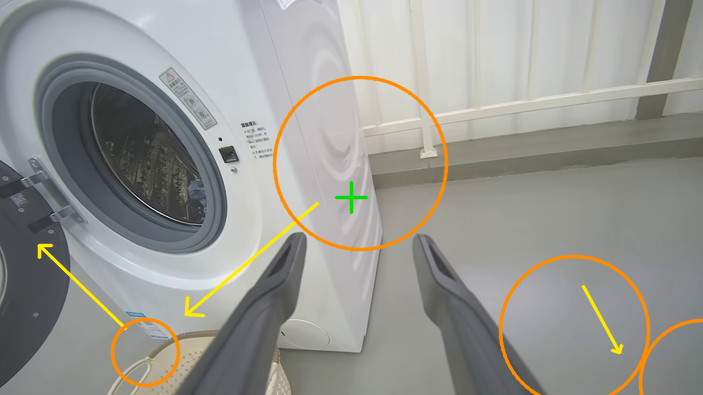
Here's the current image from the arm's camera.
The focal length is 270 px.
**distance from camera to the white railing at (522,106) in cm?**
96.5 centimeters

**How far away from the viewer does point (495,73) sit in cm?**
96.4 centimeters

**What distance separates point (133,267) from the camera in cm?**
52.3 centimeters

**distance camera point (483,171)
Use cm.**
106.3 centimeters

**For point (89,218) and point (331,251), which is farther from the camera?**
point (89,218)

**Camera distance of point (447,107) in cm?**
104.7 centimeters

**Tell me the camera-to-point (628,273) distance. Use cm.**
54.7 centimeters

